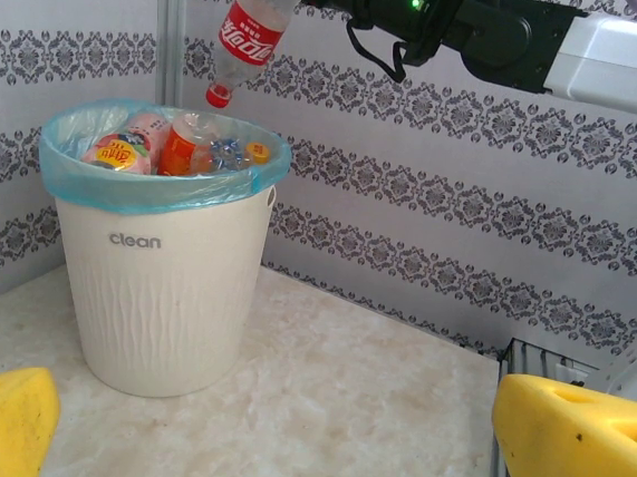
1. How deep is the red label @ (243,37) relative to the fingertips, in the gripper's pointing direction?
That'd be 38.2 centimeters.
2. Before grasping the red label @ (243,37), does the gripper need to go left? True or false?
true
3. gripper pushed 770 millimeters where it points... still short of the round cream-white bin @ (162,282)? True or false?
false
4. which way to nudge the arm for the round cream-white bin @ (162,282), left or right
Left, that's it.
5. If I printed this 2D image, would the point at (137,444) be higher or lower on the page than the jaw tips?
The point at (137,444) is lower in the 2D image.
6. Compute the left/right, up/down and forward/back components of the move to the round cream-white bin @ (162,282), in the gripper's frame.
You'd move 11.9 centimeters left, 17.6 centimeters down and 32.0 centimeters forward.
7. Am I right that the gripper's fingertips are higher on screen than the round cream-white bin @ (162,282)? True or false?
False.
